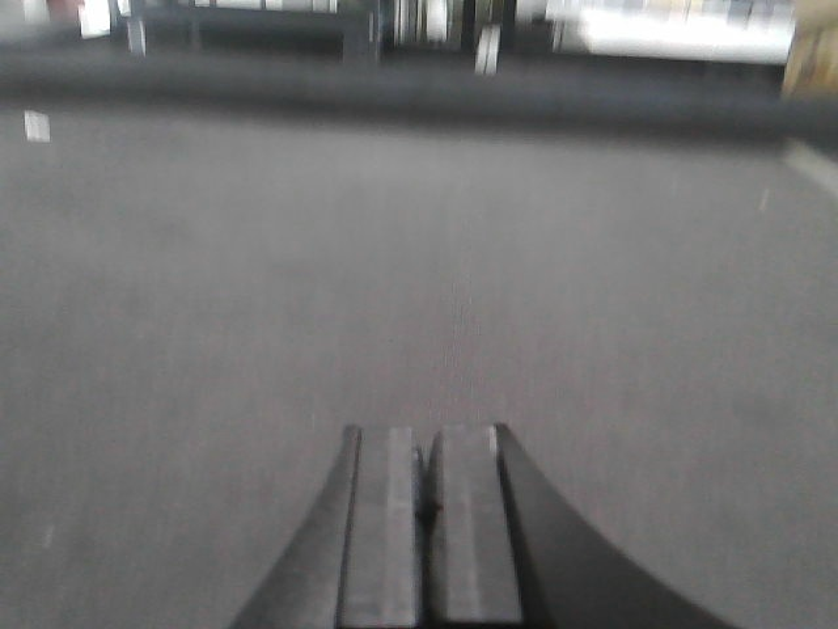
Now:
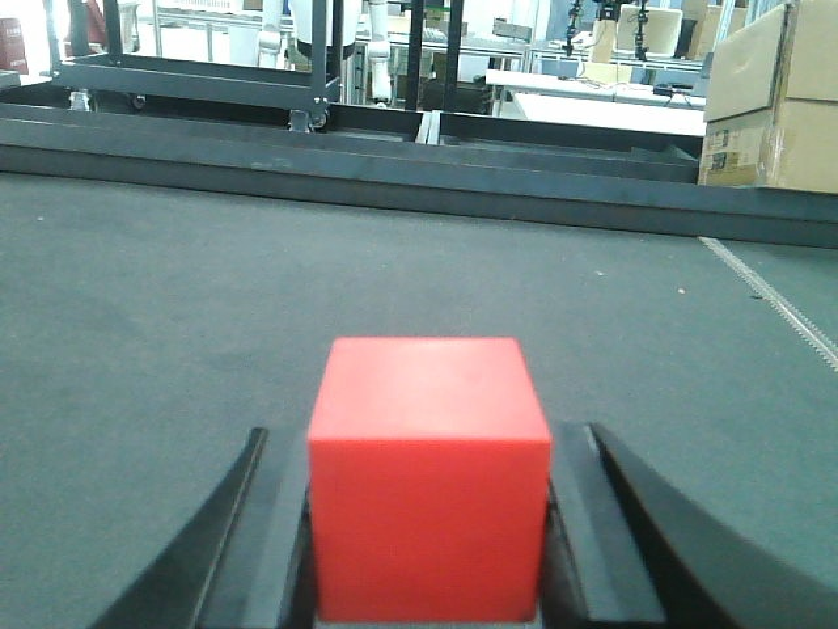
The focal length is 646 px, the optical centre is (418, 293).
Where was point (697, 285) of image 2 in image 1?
[780, 202]
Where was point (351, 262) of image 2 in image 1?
[409, 182]
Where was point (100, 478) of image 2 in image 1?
[167, 368]
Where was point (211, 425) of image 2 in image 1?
[273, 324]
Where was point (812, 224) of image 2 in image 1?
out of view
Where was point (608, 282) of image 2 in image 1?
[682, 199]
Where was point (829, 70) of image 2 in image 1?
out of view
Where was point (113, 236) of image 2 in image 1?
[172, 158]
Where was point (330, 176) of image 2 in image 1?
[386, 99]
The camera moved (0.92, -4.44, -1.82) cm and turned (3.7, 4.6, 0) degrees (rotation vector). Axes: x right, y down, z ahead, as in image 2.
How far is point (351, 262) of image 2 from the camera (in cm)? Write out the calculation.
In image 1: (409, 182)
Lens distortion: small
With the camera's turn undone = (409, 182) rotated by (-3.7, -4.6, 0) degrees = (357, 224)
Parallax in y = 224 - 262 = -38 px
Pixels from centre = 224 - 293 = -69 px
Depth = (focal length * move down - pixels from centre * move ahead) / parallax = (646 * (-4.44) - (-69) * (-1.82)) / (-38) = (-2868.24 - 125.58) / (-38) = -2993.82 / (-38) = 78.8 cm
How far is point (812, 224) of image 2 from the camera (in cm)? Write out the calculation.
In image 1: out of view, so can't triangulate
Depth ≈ 96.1 cm
